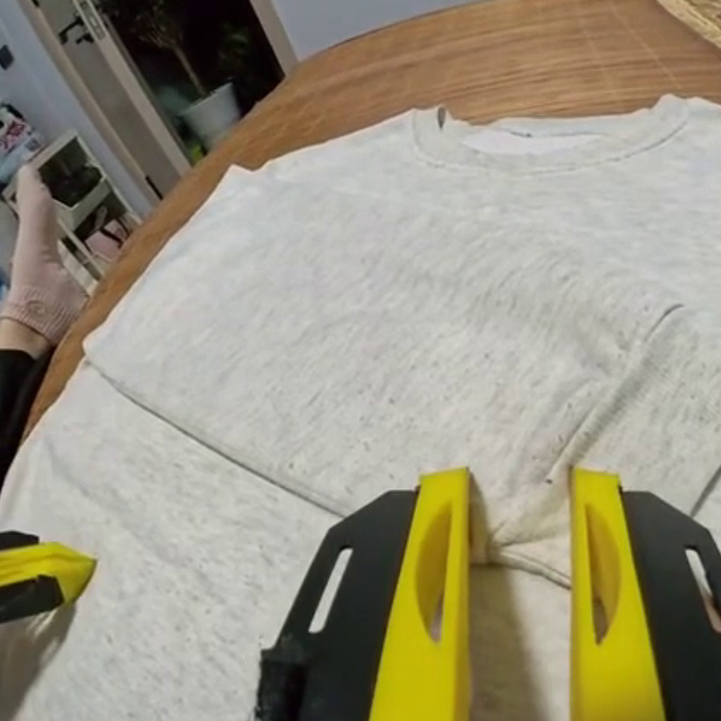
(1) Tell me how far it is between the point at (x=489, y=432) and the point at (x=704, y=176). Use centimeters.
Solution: 24.9 cm
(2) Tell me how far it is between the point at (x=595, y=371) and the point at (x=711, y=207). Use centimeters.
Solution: 16.7 cm
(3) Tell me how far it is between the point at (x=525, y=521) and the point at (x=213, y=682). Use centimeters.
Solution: 17.1 cm
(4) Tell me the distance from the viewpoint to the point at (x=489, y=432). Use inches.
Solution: 8.2 in
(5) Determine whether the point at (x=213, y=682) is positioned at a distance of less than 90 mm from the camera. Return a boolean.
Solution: false
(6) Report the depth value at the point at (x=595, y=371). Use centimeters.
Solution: 19.5 cm
